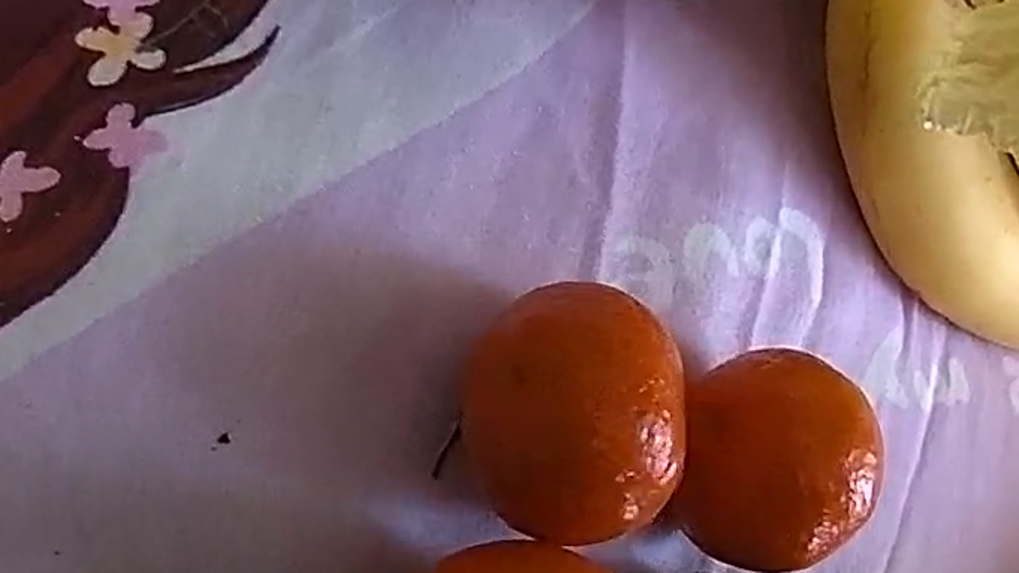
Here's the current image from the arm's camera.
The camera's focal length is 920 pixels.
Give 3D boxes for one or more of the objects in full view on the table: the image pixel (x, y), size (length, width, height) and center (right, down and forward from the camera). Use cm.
brown round fruit: [572, 407], [3.6, 2.7, 2.7], [0.6, 1.8, 13.0] cm

